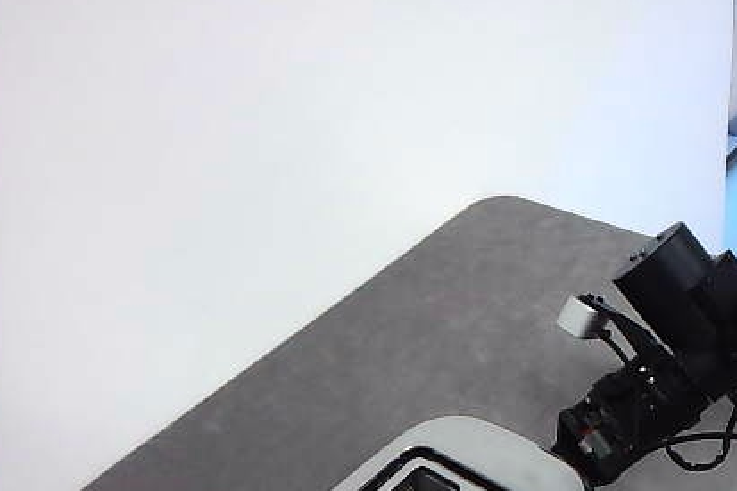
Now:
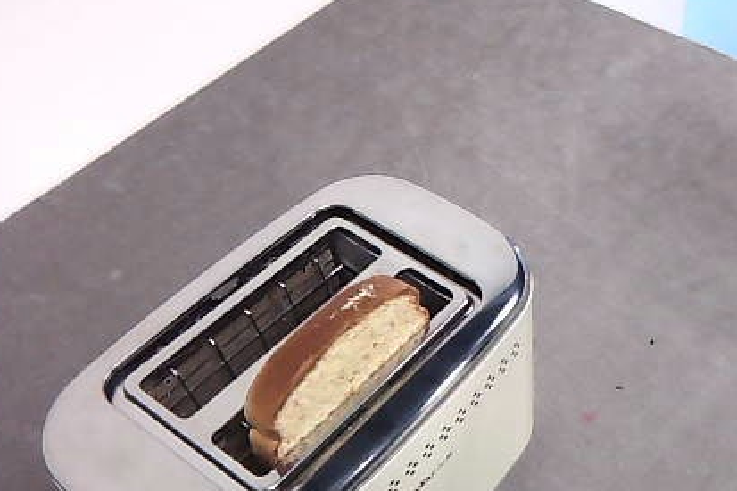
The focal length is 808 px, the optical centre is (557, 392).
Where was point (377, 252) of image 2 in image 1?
[456, 488]
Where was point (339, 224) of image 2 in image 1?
[421, 463]
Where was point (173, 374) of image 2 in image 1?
out of view
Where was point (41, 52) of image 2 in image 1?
[159, 318]
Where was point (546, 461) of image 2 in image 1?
out of view
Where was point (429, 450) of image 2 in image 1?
out of view
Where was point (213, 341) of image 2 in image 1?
out of view
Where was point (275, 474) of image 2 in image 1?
out of view
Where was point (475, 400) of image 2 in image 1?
out of view
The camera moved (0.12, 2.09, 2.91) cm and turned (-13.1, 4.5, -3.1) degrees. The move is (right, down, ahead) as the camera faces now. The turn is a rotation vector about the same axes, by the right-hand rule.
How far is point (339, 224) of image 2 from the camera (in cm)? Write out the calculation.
Match in image 1: (421, 463)
Lens distortion: small
Corrected for the turn = (421, 463) rotated by (13.1, -4.5, 3.1) degrees = (355, 267)
Shift in y = 267 - 224 = 43 px
Pixels from centre = 267 - 392 = -125 px
Depth = (focal length × move down - pixels from centre × move ahead) / shift = (808 × 2.09 - (-125) × 2.91) / 43 = (1688.72 - (-363.75)) / 43 = 2052.47 / 43 = 47.7 cm
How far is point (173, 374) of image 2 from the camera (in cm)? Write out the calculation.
Match in image 1: out of view, so can't triangulate
Depth ≈ 42.6 cm
